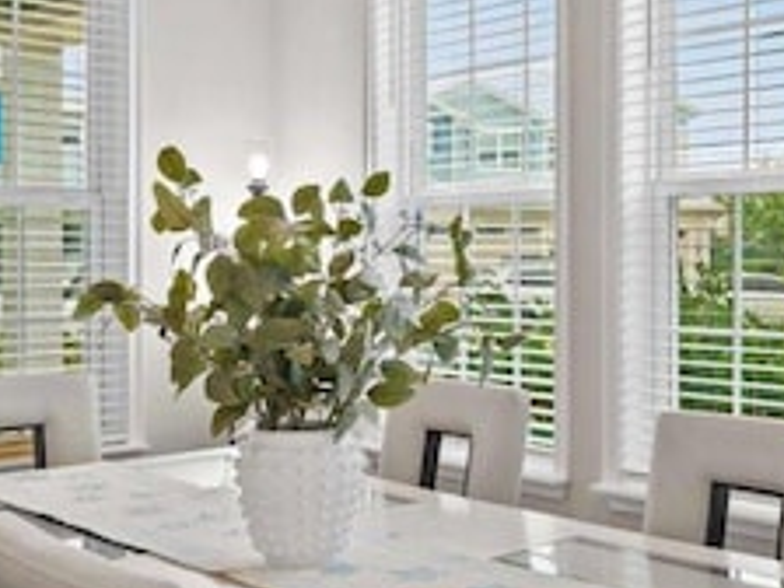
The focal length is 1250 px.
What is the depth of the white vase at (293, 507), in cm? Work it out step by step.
Opposite edges: (301, 430), (301, 569)
Actual size ≈ 21.5 cm
Size in the image = 569 - 430 = 139 px
Depth = focal length · actual size / size in the image = 1250 · 21.5 / 139 = 193.3 cm
